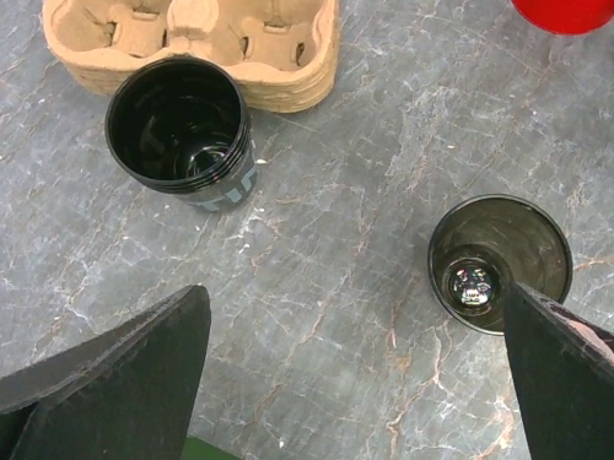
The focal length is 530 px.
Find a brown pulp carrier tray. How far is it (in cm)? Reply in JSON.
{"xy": [133, 9], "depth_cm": 43.3}
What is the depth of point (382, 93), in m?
0.459
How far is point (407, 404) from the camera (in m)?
0.393
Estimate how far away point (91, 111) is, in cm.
45.7
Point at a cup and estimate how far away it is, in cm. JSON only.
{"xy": [177, 113], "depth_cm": 38.4}
